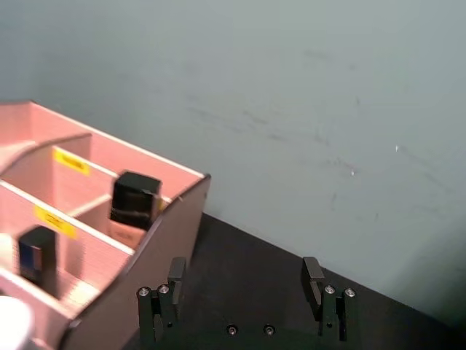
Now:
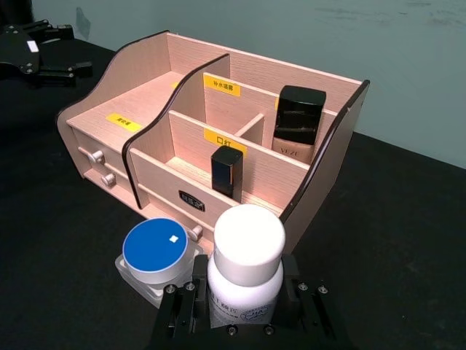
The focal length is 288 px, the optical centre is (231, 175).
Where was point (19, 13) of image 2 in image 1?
out of view
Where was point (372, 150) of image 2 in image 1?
[229, 237]
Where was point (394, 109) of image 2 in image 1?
[249, 201]
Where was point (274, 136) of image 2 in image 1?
[110, 219]
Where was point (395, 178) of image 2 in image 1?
[245, 265]
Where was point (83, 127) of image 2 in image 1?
out of view
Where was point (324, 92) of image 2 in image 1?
[159, 181]
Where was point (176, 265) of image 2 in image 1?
out of view
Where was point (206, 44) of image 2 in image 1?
[69, 120]
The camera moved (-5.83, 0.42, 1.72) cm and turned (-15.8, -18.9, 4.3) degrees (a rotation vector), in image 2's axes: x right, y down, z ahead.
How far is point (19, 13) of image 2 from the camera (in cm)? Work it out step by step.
In image 1: out of view, so can't triangulate
Depth by eye ≈ 81.9 cm
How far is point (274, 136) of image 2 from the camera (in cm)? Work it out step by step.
In image 1: (110, 219)
Lens distortion: small
With the camera's turn undone = (110, 219) rotated by (15.8, 18.9, -4.3) degrees = (213, 143)
Parallax in x = 213 - 274 = -61 px
Pixels from centre = 213 - 231 = -18 px
Depth = (focal length × move right - pixels from centre × move ahead) / parallax = (288 × (-5.83) - (-18) × 1.72) / (-61) = (-1679.04 - (-30.96)) / (-61) = -1648.08 / (-61) = 27.0 cm
